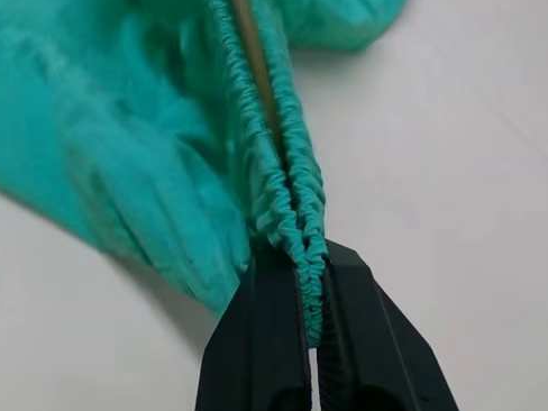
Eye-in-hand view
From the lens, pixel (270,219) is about 8.5 centimetres away.
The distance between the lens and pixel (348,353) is 6.5 centimetres.
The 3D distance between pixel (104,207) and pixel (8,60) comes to 8.7 centimetres.
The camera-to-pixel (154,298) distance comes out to 17.6 centimetres.
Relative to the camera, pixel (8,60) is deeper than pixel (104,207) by 2.5 centimetres.
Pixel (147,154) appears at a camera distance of 16.8 centimetres.
